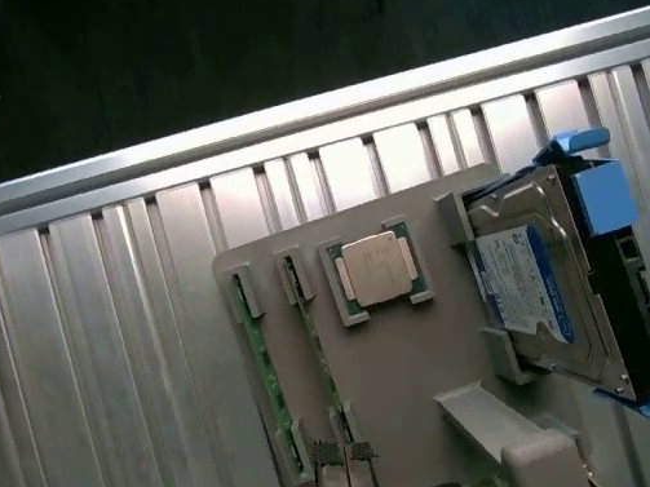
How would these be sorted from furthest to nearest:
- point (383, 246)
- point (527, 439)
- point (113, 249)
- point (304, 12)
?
point (304, 12)
point (113, 249)
point (383, 246)
point (527, 439)

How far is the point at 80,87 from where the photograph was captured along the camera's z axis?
4.076ft

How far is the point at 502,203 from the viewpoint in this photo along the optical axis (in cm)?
26.1

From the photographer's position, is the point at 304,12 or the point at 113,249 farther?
the point at 304,12

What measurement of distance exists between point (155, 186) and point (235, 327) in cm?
11.4

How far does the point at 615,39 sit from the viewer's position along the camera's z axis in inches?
14.64

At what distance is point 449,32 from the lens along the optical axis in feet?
4.195

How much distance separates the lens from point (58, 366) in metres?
0.349

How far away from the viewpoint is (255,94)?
4.098ft

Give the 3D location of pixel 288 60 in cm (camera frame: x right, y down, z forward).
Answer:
(-8.9, -44.8, 126.1)

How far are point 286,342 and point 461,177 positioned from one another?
166 millimetres

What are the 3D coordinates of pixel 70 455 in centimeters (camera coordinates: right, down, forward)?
(-17.8, 14.8, 34.3)

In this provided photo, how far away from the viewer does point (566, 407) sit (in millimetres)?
344

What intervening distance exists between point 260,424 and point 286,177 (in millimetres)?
173

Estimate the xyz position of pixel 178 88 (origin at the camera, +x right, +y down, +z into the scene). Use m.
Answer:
(-0.355, -0.376, 1.246)

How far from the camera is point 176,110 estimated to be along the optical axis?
4.065ft

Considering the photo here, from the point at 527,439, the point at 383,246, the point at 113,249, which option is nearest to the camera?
the point at 527,439

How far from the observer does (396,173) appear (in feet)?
1.186

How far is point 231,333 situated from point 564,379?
0.757 feet

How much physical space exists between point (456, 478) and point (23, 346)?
0.314 meters

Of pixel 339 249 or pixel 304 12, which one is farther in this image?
pixel 304 12

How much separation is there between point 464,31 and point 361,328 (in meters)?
1.147

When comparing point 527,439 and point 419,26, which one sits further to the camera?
point 419,26
